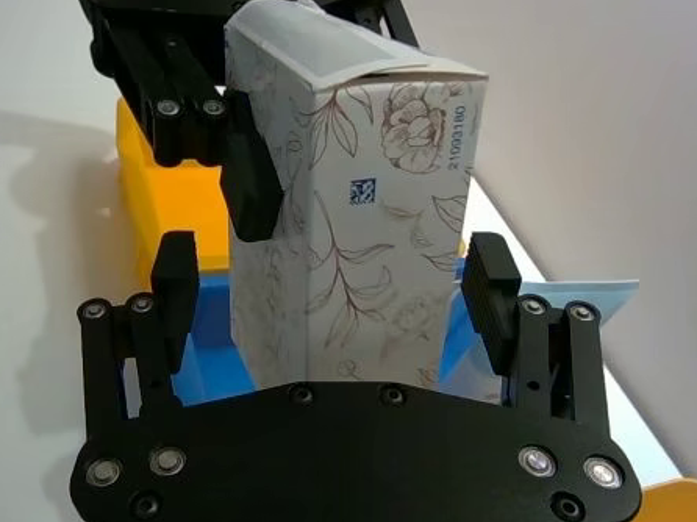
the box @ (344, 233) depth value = 129 millimeters.
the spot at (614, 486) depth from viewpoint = 116 millimeters.
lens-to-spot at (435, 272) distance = 143 millimeters.
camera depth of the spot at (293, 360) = 148 millimeters.
